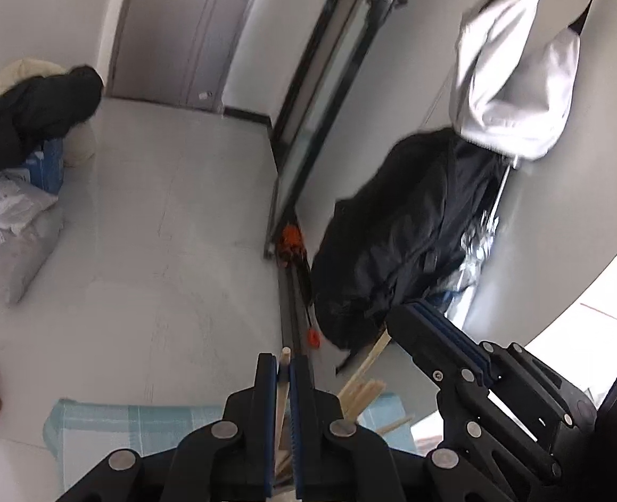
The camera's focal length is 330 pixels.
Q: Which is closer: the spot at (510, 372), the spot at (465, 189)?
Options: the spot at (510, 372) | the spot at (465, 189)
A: the spot at (510, 372)
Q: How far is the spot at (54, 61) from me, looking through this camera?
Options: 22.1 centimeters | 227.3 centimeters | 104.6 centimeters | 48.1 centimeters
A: 104.6 centimeters
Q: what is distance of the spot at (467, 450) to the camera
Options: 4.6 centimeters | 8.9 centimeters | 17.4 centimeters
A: 8.9 centimeters
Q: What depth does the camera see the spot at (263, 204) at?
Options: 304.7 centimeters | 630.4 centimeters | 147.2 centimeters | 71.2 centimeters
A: 147.2 centimeters
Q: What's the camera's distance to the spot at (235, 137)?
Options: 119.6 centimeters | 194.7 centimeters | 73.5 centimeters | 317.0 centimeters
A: 194.7 centimeters
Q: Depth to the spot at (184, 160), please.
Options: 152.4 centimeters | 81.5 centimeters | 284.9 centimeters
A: 152.4 centimeters
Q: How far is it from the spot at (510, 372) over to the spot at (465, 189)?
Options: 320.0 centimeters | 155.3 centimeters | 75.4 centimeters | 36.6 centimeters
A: 36.6 centimeters
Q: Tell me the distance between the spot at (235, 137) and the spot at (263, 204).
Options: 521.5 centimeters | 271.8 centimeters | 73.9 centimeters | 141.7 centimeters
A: 73.9 centimeters
